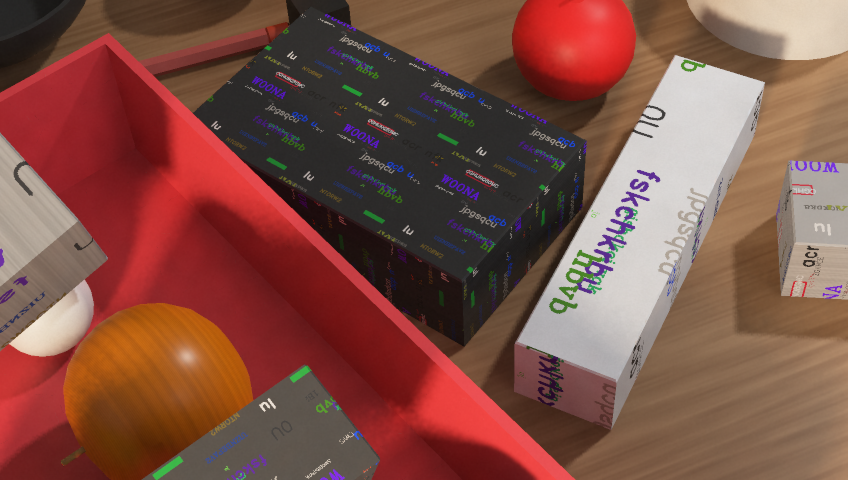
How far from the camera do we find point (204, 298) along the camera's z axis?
668mm

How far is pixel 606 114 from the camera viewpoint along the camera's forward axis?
0.73 m

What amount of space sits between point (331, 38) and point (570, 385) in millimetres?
215

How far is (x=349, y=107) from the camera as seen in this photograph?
67.6 centimetres

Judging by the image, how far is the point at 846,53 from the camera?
0.75 m

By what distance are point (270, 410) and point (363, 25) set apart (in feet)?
1.19

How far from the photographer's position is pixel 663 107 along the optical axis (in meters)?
0.68

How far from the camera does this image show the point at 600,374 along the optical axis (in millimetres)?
591

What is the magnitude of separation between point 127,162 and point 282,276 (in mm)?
125

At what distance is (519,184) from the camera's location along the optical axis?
2.108 ft

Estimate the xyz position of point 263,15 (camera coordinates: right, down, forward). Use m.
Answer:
(-0.088, -0.122, 0.791)

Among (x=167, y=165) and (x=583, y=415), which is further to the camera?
(x=167, y=165)

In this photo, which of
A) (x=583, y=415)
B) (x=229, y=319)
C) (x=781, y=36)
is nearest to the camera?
(x=583, y=415)

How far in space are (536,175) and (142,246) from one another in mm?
192

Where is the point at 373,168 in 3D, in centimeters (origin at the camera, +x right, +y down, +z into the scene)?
(-2.3, -3.2, 65.2)

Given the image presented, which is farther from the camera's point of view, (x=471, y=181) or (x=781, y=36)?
(x=781, y=36)

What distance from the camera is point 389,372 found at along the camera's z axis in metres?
0.60

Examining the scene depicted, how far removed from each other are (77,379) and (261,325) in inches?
4.42

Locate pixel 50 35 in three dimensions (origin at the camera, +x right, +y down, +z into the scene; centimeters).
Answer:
(-19.2, -10.5, 74.4)

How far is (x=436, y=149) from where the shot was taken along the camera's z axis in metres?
0.66

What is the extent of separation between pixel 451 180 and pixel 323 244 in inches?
3.16

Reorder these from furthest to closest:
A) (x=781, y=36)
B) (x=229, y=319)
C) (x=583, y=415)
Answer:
(x=781, y=36)
(x=229, y=319)
(x=583, y=415)

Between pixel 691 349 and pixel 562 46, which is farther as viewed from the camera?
pixel 562 46
